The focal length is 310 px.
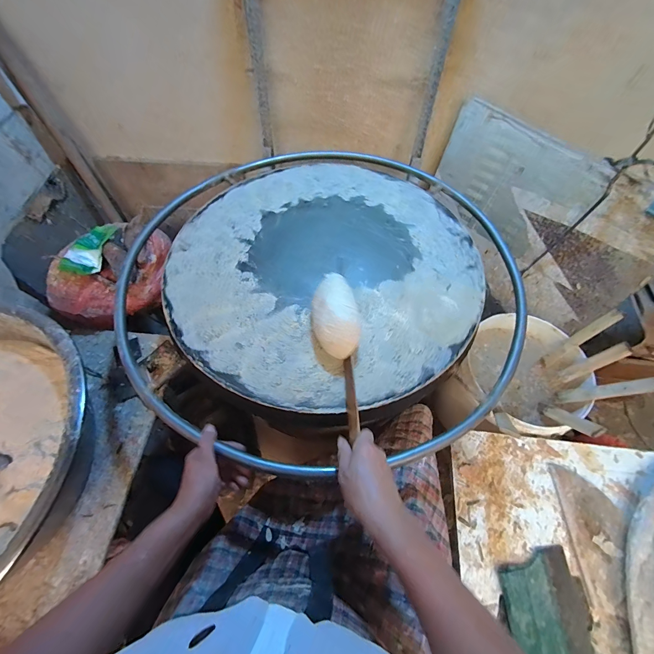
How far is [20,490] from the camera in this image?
0.534m

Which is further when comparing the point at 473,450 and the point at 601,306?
the point at 601,306

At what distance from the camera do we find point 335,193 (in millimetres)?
748

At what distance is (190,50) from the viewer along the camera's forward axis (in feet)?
2.721

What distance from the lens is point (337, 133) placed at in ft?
3.053

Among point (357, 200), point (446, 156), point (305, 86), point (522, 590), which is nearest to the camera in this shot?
point (522, 590)

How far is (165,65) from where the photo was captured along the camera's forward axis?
85.8cm

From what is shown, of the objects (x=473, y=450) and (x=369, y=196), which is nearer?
(x=473, y=450)

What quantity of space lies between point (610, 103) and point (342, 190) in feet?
2.455

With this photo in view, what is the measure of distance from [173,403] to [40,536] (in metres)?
0.736

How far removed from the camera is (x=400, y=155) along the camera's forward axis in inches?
37.15

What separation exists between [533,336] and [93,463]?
1083 millimetres

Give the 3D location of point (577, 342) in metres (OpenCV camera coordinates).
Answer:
(0.583, 0.037, 0.720)

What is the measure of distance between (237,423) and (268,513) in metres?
0.561

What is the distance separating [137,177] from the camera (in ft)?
3.536

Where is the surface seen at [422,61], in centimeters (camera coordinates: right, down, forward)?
(23.5, -65.2, 76.0)

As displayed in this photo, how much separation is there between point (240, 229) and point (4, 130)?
0.808 meters

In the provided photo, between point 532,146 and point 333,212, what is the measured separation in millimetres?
516

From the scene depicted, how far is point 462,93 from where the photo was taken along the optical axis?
2.689 feet

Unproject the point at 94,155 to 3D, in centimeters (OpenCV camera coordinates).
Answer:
(-75.9, -56.2, 101.4)

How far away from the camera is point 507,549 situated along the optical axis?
0.548 meters

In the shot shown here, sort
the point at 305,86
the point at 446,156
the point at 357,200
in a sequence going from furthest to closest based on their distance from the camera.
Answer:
the point at 446,156, the point at 305,86, the point at 357,200

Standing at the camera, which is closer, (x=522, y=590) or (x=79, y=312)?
(x=522, y=590)
